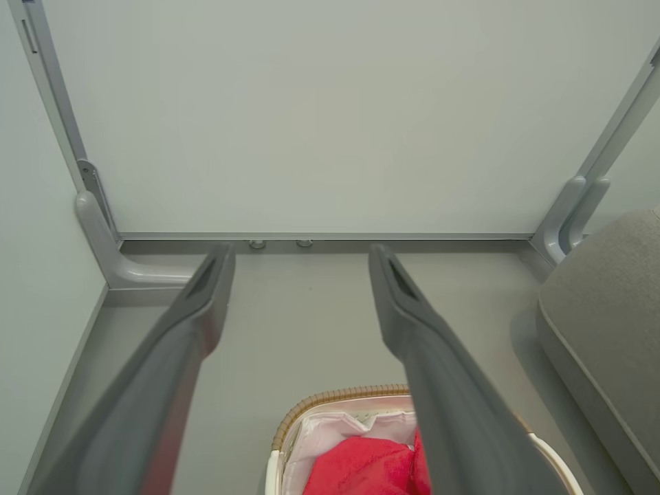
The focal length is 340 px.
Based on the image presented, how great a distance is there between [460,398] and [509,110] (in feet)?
2.190

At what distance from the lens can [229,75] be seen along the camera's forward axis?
0.471 metres

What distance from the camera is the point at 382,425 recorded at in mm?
422

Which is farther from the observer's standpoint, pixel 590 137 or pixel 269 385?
pixel 590 137

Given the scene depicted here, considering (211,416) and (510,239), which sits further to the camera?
(510,239)

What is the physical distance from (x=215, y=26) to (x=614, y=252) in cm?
62.6

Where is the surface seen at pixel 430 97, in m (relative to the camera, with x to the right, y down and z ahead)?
(0.165, -0.247, 0.558)

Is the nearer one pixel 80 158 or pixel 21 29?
pixel 21 29

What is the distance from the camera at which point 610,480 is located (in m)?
0.513

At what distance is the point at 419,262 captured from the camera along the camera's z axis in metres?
0.805

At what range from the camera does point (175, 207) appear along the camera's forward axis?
600mm

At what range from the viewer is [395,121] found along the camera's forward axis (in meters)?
0.575

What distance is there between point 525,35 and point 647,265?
0.368 metres

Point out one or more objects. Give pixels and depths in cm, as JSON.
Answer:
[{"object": "seat", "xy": [642, 315], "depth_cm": 44.0}, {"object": "basket", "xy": [333, 398], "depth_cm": 38.5}]

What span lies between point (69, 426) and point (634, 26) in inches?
41.72

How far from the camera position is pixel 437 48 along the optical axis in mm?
508

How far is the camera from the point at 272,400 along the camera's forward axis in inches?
20.35

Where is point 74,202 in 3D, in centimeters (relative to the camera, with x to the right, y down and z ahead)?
(-34.9, -6.2, 41.7)
